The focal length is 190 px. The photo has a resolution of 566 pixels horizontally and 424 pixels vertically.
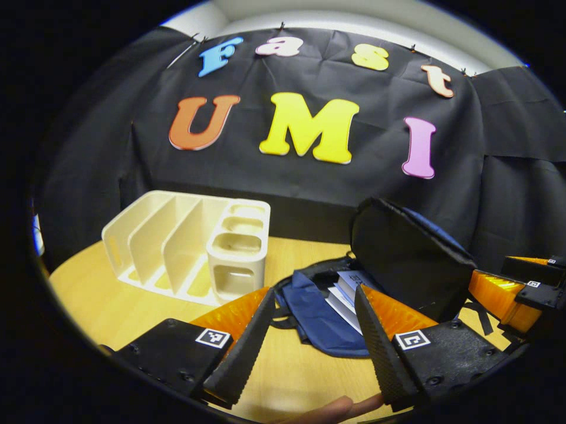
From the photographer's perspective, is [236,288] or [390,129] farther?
[390,129]

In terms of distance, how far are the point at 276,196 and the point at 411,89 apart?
2.674ft

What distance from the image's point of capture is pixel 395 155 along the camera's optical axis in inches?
23.01

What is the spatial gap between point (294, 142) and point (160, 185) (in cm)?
59.9

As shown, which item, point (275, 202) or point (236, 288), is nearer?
point (236, 288)

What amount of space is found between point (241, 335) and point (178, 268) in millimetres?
337

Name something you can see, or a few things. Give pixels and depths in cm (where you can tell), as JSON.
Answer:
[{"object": "schoolbag", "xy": [318, 315]}, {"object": "table", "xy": [117, 300]}, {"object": "bookshelf", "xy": [188, 247], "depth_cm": 39.6}]

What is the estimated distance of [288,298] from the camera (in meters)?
0.331

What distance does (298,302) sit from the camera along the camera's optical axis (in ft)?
1.052

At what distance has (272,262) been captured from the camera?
1.688 ft

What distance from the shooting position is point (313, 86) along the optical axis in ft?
1.932

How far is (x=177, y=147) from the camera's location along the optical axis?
25.87 inches

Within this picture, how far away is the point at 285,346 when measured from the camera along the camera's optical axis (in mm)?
249

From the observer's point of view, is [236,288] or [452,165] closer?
[236,288]

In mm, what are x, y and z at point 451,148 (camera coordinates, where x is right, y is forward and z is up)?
(716, 518, 334)

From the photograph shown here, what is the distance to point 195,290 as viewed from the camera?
1.070ft

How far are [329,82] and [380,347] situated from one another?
0.866m

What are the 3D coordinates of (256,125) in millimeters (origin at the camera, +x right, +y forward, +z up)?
(-117, 646, 373)
